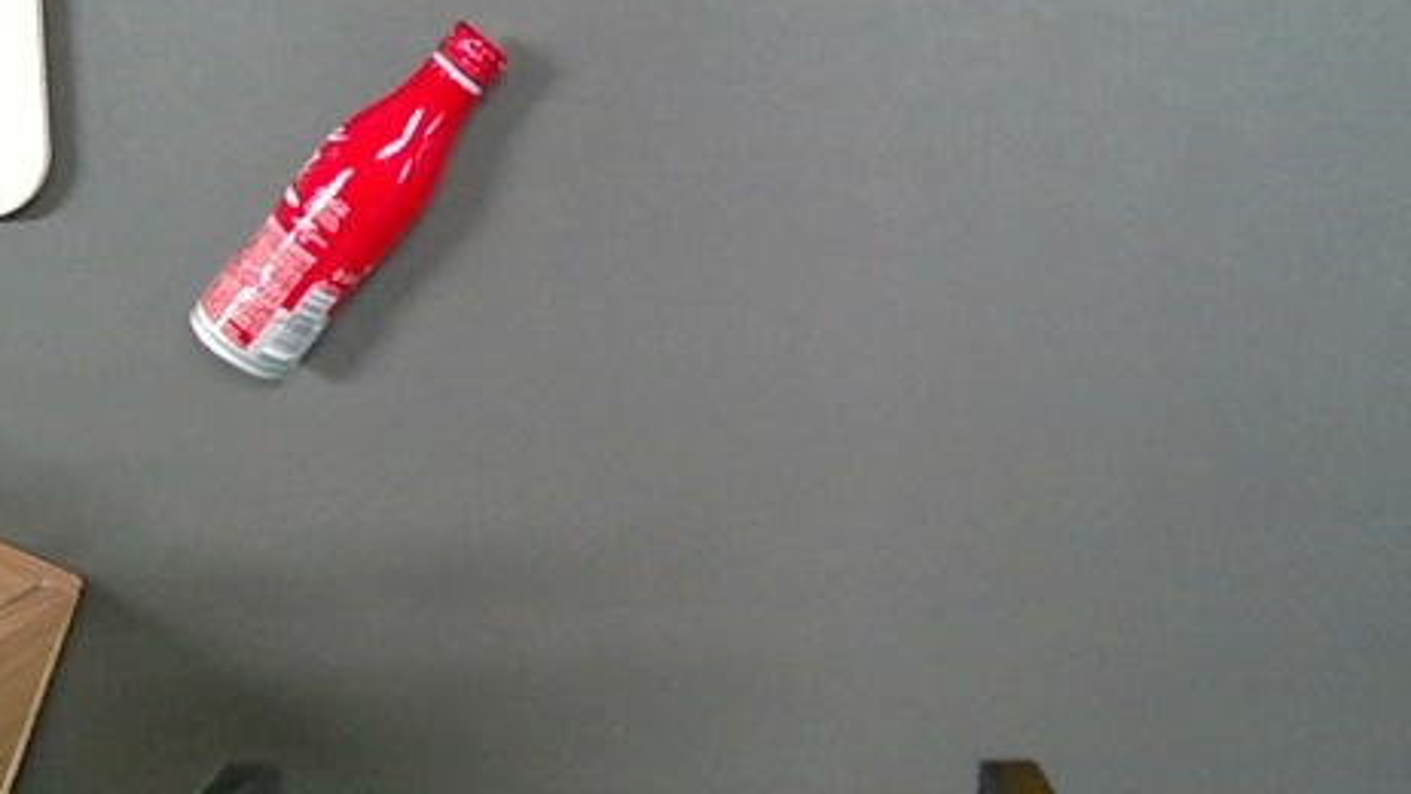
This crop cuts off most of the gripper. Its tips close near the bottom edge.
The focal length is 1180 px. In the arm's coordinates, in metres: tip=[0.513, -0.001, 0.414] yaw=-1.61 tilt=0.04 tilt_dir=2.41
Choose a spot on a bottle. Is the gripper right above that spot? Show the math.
Bottle: at (355, 196)
Going straight down, the gripper lands at: (700, 347)
Offset right in the picture ≈ -0.149 m
Offset up in the picture ≈ 0.077 m
Picture right, in the arm's axes = (cos(yaw), sin(yaw)) = (cos(-1.61), sin(-1.61)) = (-0.039, -0.999)
Picture up, in the arm's axes = (-sin(yaw), cos(yaw)) = (0.999, -0.039)
Move = offset right × picture right + offset up × picture up = -0.149 × (-0.039, -0.999) + 0.077 × (0.999, -0.039) = (0.083, 0.146) m
Target = tip + move = (0.513, -0.001) + (0.083, 0.146) = (0.596, 0.145) m
Length of the move = √(0.083² + 0.146²) = 0.168 m
Lined up (within 0.02 m)? 0.168 ≥ 0.02, so no
